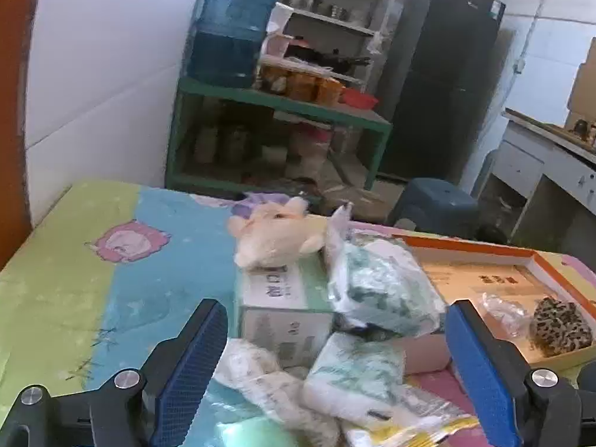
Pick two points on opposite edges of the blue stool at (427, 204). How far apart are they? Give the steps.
Real span ≈ 31.1 cm
Edge pixels: (399, 199), (478, 214)
Apparent span = sqrt((478 - 399)^2 + (214 - 199)^2) = 80 px
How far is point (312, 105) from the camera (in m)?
1.27
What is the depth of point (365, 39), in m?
2.39
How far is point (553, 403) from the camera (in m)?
0.06
